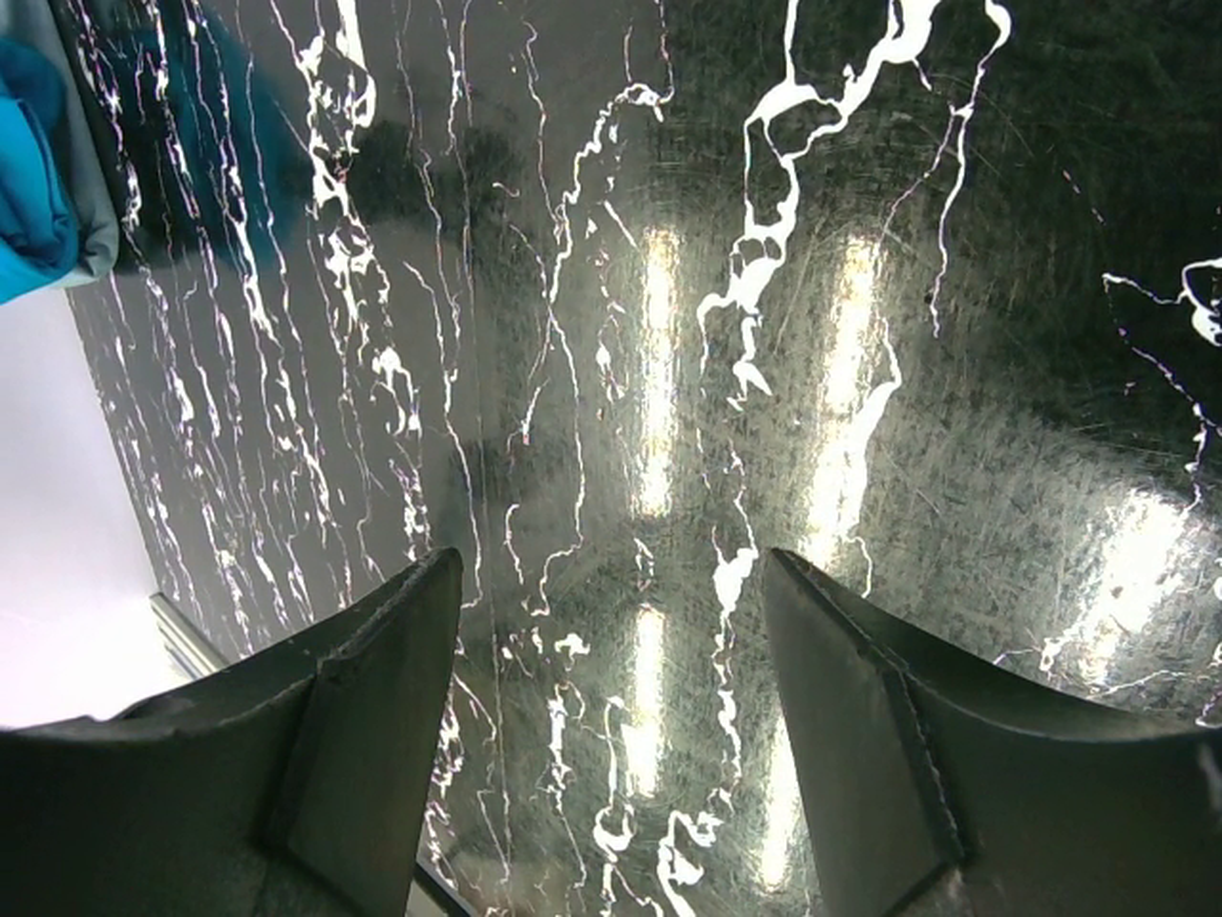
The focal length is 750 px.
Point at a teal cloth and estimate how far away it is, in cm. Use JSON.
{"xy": [41, 234], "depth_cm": 48.2}
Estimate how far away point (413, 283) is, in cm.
31.1
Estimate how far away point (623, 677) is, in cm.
30.5
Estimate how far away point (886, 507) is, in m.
0.201
